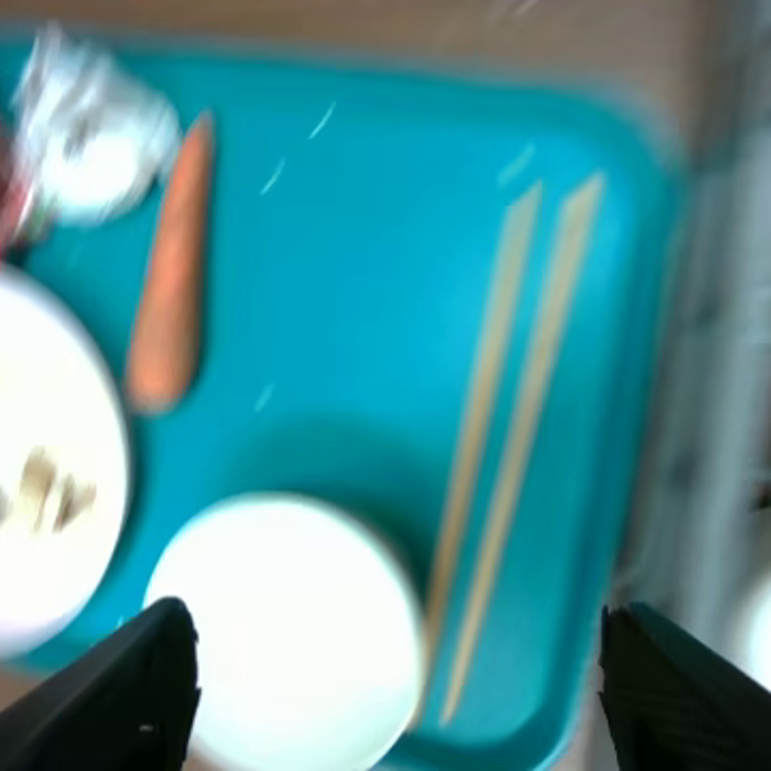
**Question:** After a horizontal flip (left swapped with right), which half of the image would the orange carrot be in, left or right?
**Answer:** right

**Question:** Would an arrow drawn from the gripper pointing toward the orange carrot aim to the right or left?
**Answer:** left

